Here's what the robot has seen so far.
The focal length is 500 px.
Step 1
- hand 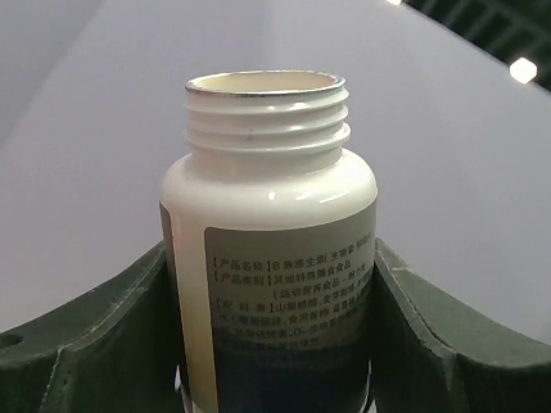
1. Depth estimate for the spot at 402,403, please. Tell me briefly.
Roughly 8.9 cm from the viewpoint.
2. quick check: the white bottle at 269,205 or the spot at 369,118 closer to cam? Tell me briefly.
The white bottle at 269,205 is nearer.
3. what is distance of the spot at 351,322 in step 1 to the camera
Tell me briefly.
10.8 cm.
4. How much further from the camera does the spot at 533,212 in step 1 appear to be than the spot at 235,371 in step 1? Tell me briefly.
My estimate is 69.4 cm.
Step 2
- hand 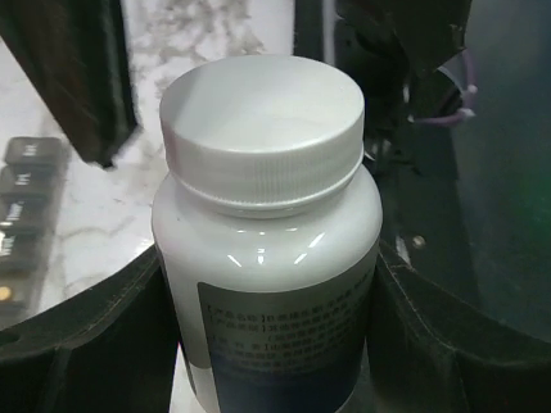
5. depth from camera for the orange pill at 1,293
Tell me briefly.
35.3 cm.
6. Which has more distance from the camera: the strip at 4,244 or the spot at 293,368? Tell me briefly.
The strip at 4,244 is more distant.
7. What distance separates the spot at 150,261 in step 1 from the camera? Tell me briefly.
About 12.4 cm.
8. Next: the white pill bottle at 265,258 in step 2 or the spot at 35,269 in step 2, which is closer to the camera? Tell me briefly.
The nearer one is the white pill bottle at 265,258 in step 2.
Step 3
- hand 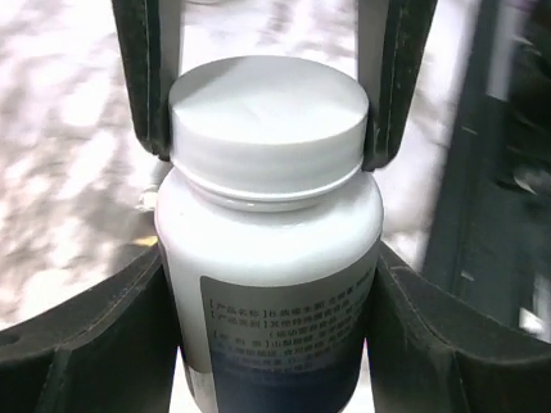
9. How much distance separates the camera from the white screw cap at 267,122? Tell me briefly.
That's 8.4 cm.
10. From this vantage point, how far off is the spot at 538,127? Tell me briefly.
About 46.1 cm.
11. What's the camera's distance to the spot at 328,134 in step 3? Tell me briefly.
The camera is 8.1 cm from the spot at 328,134 in step 3.
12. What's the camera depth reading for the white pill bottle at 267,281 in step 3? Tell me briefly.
I'd estimate 9.1 cm.
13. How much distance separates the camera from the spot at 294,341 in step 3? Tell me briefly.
I'd say 10.3 cm.
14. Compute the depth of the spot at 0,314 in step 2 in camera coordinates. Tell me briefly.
33.6 cm from the camera.
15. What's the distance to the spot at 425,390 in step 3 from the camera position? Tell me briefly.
Looks like 7.3 cm.
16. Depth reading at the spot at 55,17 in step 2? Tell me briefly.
6.2 cm from the camera.
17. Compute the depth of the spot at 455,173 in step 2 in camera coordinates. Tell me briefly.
Its depth is about 46.8 cm.
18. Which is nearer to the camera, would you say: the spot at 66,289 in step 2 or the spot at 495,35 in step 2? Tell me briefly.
The spot at 66,289 in step 2 is closer.
